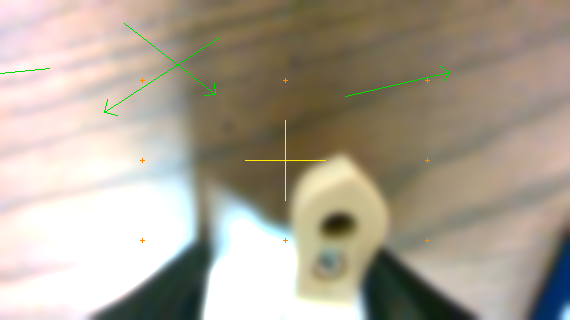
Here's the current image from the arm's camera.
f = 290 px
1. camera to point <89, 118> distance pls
approx. 8.3 centimetres
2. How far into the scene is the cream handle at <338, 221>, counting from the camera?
approx. 8.4 centimetres
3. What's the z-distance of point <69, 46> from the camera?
approx. 7.7 centimetres
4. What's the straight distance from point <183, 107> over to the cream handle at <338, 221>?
approx. 5.5 centimetres
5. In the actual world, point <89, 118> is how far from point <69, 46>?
approx. 2.0 centimetres
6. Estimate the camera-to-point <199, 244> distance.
approx. 9.1 centimetres
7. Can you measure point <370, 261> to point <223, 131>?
approx. 5.7 centimetres
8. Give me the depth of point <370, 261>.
approx. 8.3 centimetres
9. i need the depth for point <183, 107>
approx. 8.1 centimetres
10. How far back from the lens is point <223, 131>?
approx. 8.3 centimetres
